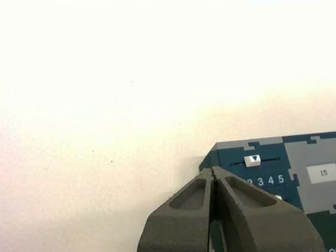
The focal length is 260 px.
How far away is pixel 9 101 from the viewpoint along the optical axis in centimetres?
44.6

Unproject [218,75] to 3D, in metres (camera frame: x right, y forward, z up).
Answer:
(0.100, 0.503, 0.097)

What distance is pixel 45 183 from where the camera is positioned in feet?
1.301

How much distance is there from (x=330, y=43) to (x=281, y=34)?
123 millimetres

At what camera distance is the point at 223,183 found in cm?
11.0

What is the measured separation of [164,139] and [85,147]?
0.405 ft

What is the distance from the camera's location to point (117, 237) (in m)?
0.369

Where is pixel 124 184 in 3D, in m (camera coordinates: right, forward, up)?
(-0.064, 0.401, -0.089)

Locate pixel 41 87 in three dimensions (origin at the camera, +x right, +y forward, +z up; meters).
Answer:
(-0.209, 0.459, 0.063)

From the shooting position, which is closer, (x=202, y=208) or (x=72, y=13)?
(x=202, y=208)

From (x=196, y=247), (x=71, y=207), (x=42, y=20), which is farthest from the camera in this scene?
(x=42, y=20)

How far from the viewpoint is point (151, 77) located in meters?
0.487

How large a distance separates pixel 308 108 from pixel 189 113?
0.242 m

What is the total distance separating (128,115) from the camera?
0.452m

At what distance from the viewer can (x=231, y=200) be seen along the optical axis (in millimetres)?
93

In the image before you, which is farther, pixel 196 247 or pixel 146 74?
pixel 146 74

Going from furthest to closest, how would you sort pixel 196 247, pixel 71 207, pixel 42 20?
pixel 42 20 > pixel 71 207 > pixel 196 247

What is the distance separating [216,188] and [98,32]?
0.475 metres

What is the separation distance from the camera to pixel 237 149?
1.151ft

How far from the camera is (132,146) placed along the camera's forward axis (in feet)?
1.409

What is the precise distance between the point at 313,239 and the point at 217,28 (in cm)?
54.6

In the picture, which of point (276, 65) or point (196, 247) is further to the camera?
point (276, 65)

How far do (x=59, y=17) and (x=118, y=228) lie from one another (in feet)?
1.335
